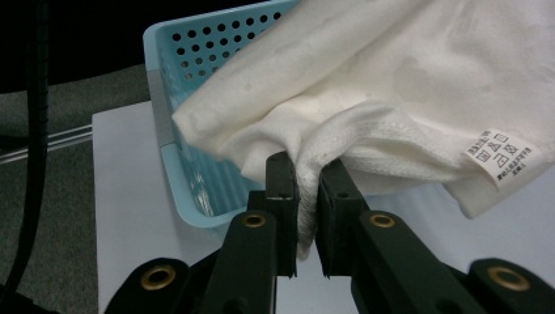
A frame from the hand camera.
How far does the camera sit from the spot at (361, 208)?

Roughly 7.5 centimetres from the viewpoint.

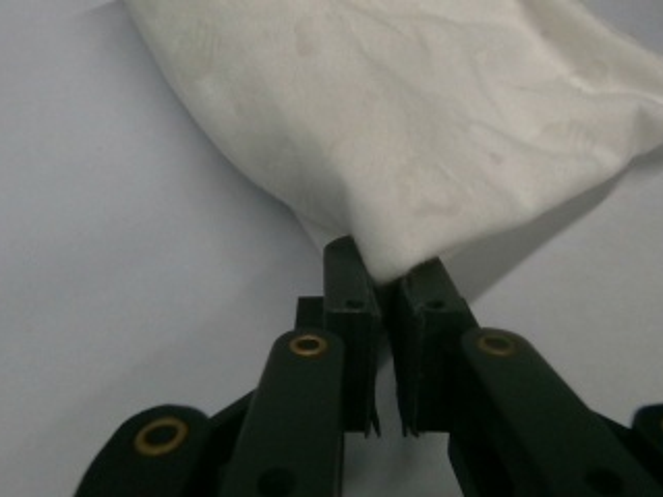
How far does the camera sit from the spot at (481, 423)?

Roughly 6.4 centimetres from the viewpoint.

